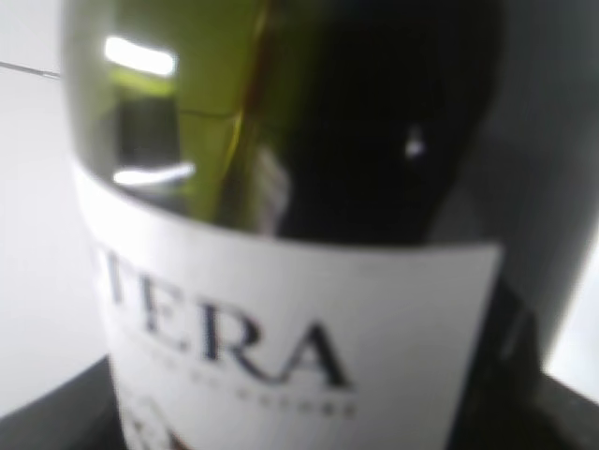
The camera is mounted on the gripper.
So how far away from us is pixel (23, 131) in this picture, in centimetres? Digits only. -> 38.3
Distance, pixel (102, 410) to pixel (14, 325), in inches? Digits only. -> 18.0
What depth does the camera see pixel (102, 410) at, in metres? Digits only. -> 0.071
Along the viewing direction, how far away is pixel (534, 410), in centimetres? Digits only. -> 7.4
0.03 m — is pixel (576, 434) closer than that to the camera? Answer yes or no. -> no
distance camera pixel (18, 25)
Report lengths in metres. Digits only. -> 0.363
